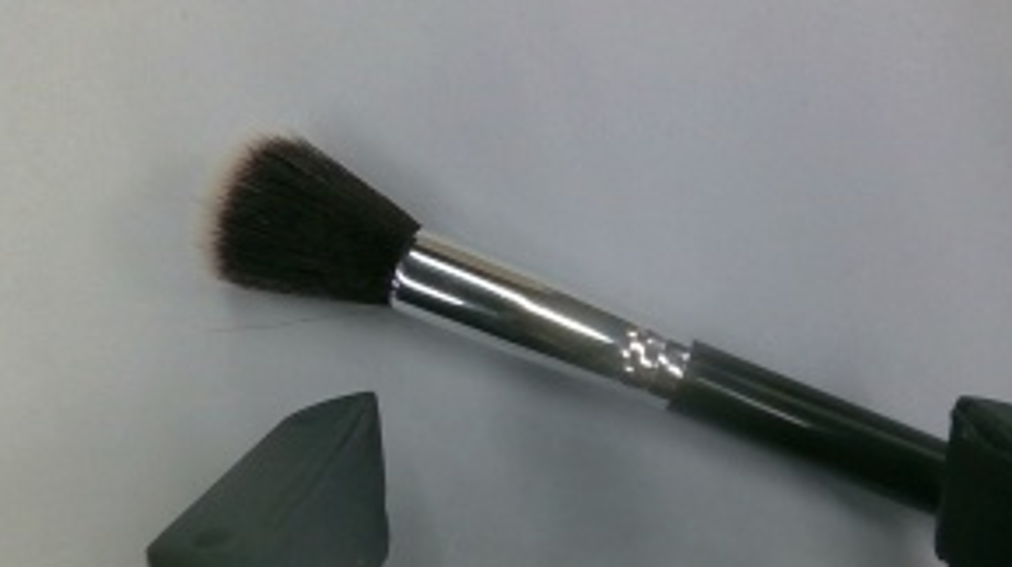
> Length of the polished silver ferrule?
1.8 in
